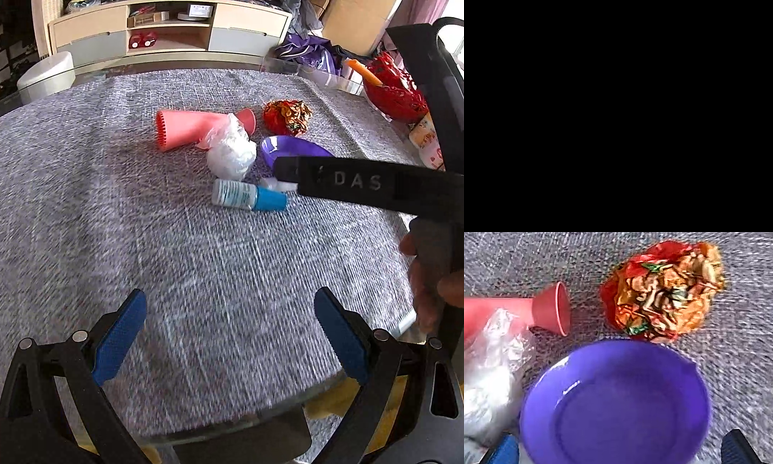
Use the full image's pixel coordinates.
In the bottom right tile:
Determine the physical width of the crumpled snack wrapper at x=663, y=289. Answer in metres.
About 0.044 metres.

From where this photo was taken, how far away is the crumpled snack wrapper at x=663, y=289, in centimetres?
About 13.3 centimetres.

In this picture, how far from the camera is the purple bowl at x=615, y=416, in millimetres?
About 128 millimetres.

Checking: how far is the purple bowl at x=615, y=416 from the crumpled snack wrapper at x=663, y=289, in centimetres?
About 5.7 centimetres.

